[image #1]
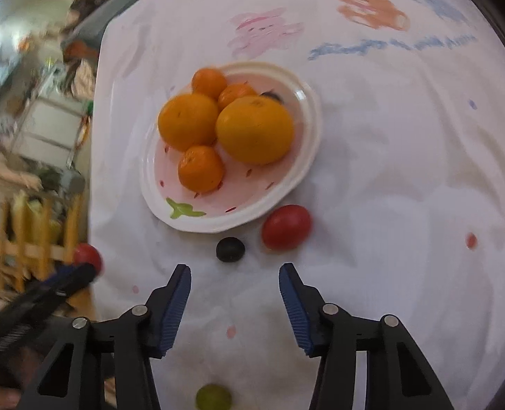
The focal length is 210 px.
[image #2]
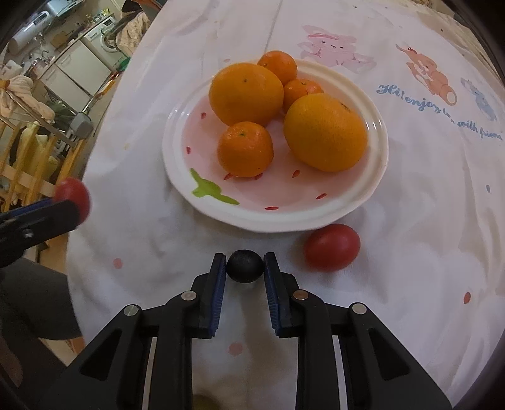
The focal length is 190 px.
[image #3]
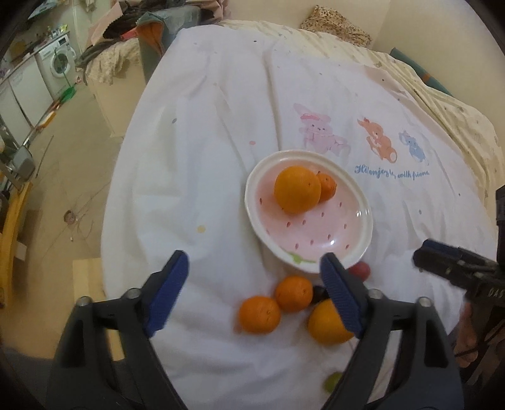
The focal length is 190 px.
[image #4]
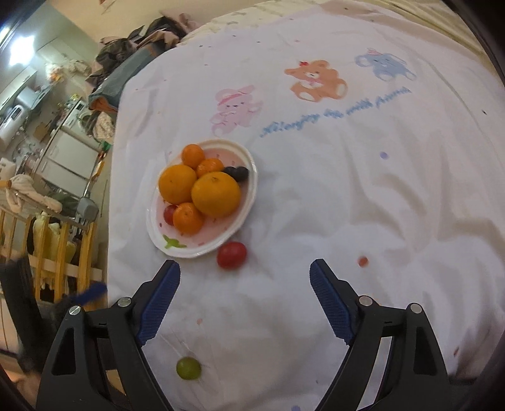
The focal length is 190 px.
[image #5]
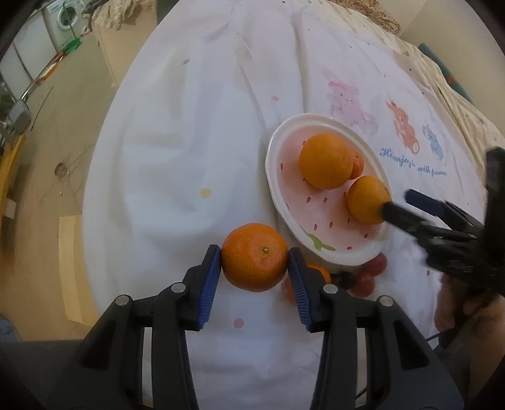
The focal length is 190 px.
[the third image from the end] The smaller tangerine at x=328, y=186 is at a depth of 26.8 cm.
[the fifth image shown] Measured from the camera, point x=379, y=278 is 20.4 cm away.
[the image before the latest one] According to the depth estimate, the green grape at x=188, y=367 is 16.9 cm from the camera.
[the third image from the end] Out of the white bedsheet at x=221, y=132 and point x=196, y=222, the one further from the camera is the white bedsheet at x=221, y=132.
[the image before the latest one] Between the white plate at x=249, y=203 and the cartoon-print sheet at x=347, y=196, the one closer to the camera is the cartoon-print sheet.
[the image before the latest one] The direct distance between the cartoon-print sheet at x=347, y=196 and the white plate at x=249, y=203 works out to 11.6 cm.
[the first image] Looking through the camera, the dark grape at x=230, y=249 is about 16.7 cm away.
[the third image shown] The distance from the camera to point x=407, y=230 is 27.7 cm.
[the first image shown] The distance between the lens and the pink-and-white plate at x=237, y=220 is 15.9 cm.
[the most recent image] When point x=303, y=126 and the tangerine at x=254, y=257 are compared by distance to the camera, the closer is the tangerine at x=254, y=257.
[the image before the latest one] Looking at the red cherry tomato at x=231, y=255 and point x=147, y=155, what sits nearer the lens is the red cherry tomato at x=231, y=255.
